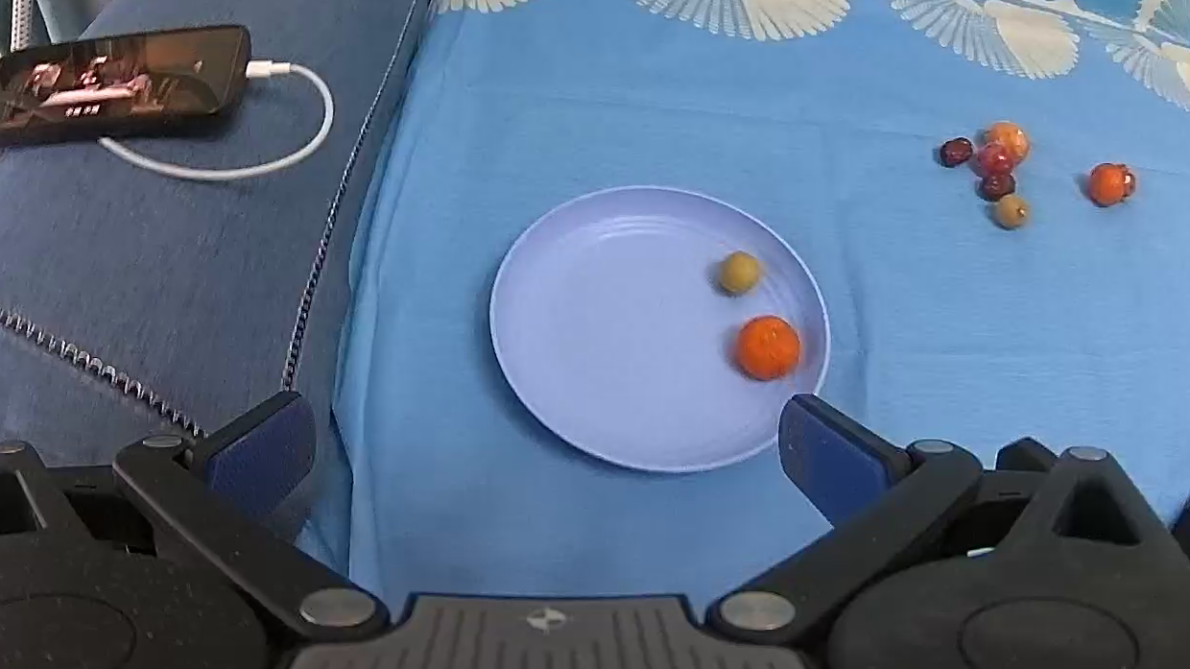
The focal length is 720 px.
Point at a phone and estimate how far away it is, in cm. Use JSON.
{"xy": [108, 85], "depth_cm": 30.9}
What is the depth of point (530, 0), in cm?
66.6
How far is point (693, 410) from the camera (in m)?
0.386
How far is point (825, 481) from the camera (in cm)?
11.5
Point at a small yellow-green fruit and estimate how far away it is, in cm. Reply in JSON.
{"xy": [739, 273], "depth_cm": 42.9}
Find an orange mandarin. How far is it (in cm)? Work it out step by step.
Position in the image: (768, 346)
Edge pixels: (767, 316), (767, 380)
Span in pixels = 380 - 316 = 64 px
Physical span ~ 3.7 cm
Distance from the camera = focal length * physical span / span in pixels = 720 * 3.7 / 64 = 41.6 cm
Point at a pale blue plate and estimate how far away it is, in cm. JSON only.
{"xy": [603, 345], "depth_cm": 41.3}
